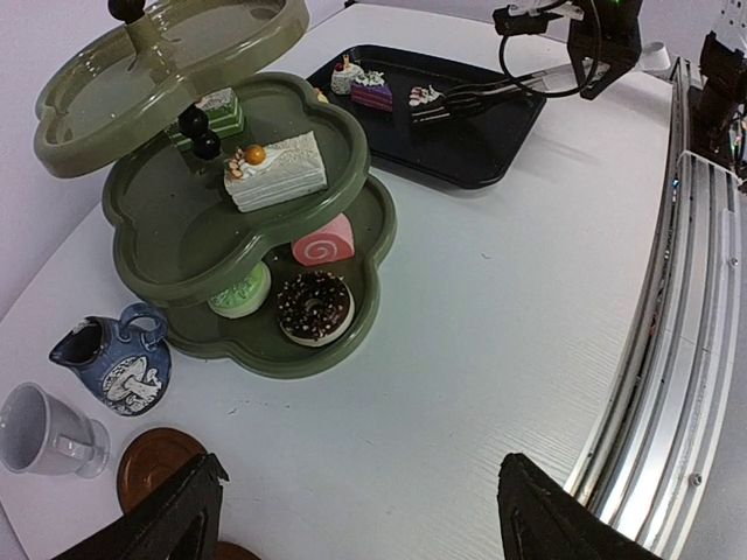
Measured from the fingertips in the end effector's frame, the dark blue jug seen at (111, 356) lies 0.221 metres left, 0.105 metres down and 0.174 metres forward.
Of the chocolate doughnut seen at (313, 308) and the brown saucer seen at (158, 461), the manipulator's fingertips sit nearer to the chocolate doughnut.
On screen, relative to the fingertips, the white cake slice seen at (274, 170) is higher.
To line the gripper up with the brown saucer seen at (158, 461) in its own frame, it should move 0.188 metres left and 0.198 metres down.
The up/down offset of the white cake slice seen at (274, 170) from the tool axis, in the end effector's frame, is 0.042 metres up.
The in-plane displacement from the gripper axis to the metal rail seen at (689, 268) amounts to 0.340 metres right and 0.044 metres down.
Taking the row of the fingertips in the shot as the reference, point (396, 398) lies above it.
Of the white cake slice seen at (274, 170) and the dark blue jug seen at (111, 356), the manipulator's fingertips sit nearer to the white cake slice.
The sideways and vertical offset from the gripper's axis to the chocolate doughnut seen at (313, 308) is 0.043 metres left and 0.084 metres down.
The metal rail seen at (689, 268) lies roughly 0.411 metres from the fingertips.
